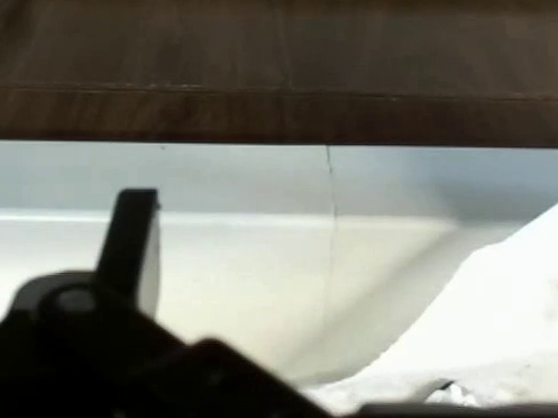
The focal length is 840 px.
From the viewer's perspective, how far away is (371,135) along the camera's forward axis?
317 mm

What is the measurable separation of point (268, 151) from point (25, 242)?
0.081 meters

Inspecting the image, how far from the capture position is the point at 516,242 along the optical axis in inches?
10.02

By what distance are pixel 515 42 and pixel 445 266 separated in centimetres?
16.6

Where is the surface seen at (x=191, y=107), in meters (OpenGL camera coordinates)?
(-0.035, 0.040, -0.326)

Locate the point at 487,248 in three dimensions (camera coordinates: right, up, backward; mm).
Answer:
(62, -11, -258)

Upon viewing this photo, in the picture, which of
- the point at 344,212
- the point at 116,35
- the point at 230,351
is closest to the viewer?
the point at 230,351

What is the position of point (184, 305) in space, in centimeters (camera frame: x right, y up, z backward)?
(-3.1, -3.1, -27.5)

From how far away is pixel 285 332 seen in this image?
285 mm

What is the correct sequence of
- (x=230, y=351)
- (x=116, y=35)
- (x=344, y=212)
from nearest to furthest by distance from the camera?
(x=230, y=351) → (x=344, y=212) → (x=116, y=35)

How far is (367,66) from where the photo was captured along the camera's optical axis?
367 millimetres

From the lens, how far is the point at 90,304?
11.5cm

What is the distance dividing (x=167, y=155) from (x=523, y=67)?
184mm

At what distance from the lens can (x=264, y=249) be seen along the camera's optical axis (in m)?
0.260

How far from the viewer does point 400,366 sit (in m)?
0.288

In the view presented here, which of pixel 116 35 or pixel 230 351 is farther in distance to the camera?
pixel 116 35

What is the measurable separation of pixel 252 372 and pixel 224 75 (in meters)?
0.273

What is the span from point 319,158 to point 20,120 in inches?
4.81

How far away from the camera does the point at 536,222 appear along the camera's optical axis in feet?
0.815

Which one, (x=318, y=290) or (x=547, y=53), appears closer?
(x=318, y=290)

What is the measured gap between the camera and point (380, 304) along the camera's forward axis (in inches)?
10.93

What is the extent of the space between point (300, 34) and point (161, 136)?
110 millimetres
